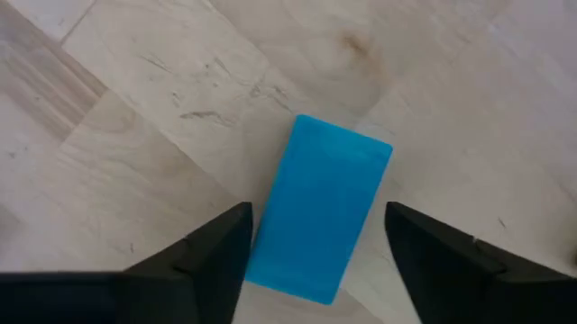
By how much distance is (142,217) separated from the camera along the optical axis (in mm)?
114

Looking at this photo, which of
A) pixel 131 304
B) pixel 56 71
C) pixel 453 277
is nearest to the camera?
pixel 131 304

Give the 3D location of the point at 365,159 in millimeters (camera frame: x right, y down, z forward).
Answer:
(25, -1, 98)

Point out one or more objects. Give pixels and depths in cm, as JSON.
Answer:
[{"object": "light-blue block", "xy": [317, 209], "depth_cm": 10.0}]

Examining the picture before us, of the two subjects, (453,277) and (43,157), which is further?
(43,157)

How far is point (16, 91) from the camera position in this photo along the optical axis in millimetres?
104

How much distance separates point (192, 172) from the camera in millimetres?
113

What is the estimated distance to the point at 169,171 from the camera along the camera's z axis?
112mm

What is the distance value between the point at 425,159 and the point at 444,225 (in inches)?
1.63

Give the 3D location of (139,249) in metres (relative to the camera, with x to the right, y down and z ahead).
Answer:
(-0.060, 0.034, 0.116)

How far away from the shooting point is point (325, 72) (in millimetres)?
111

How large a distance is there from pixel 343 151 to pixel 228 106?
0.153 ft

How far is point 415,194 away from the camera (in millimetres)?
121

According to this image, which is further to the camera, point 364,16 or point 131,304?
point 364,16

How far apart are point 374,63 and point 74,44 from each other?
110 mm

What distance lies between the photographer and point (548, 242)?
0.421ft

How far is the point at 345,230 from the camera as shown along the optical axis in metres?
0.10

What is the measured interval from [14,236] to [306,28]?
0.448 feet
